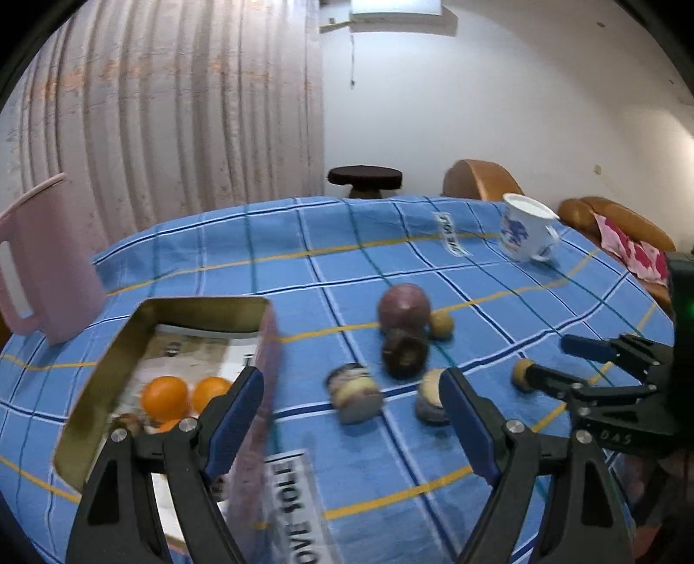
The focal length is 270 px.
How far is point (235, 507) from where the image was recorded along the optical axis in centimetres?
9.0

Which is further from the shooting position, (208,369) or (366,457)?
(208,369)

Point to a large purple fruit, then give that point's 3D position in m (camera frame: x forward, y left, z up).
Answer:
(404, 306), at (0.217, -0.045, -0.006)

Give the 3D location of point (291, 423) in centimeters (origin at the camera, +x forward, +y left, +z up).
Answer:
(17.1, 4.1, -8.8)

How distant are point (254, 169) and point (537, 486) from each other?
1.814 metres

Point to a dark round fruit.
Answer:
[404,352]

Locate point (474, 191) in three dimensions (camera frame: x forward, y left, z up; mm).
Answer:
(1230, -664, 572)

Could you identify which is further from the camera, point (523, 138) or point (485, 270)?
point (523, 138)

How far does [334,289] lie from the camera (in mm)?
304

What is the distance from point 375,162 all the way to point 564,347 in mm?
2557

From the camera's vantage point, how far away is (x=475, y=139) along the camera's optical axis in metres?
1.992

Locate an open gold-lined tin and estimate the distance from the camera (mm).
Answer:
(204, 304), 219 mm

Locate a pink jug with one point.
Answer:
[48,269]

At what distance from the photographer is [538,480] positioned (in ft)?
0.384

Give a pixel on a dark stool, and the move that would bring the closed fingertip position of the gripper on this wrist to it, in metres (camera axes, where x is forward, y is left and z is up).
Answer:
(365,178), offset (1.793, -0.119, 0.972)

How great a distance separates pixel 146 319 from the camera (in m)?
0.214

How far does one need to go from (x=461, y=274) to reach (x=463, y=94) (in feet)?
8.247

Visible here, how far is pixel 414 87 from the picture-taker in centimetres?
183.0

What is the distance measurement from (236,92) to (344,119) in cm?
135.7

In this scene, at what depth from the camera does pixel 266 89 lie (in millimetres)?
1300

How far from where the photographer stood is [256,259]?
0.354m

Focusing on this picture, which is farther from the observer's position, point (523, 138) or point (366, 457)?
point (523, 138)
